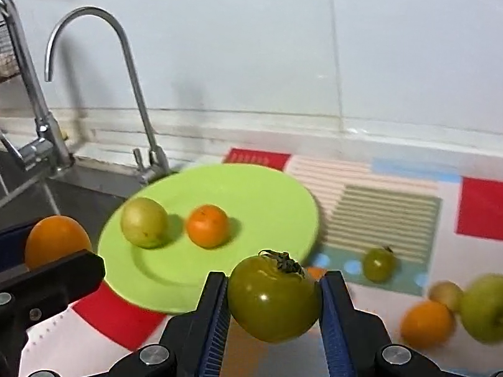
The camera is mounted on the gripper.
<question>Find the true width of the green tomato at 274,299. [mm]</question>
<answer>29 millimetres</answer>
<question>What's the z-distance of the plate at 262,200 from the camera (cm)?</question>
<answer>40.3 centimetres</answer>
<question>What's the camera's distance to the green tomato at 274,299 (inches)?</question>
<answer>4.2 inches</answer>
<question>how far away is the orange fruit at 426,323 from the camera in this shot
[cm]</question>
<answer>22.7 centimetres</answer>
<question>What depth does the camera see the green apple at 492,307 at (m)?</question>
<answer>0.211 metres</answer>
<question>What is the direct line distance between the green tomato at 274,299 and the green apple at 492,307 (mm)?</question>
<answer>183 millimetres</answer>
